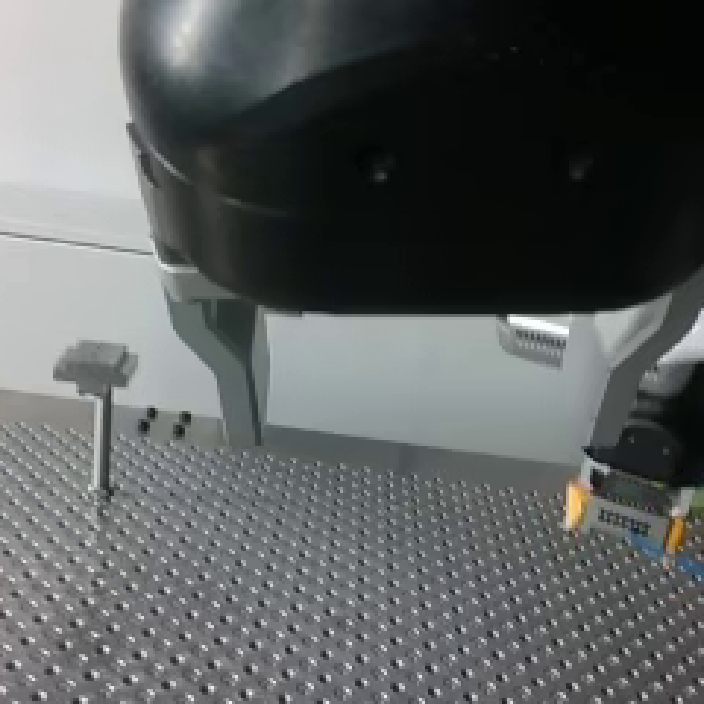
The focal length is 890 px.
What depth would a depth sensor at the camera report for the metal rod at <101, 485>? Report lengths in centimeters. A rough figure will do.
63

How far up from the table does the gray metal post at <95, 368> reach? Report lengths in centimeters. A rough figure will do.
12

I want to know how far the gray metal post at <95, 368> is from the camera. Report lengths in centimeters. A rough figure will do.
56

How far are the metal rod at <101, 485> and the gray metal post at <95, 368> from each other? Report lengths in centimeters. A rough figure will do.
11

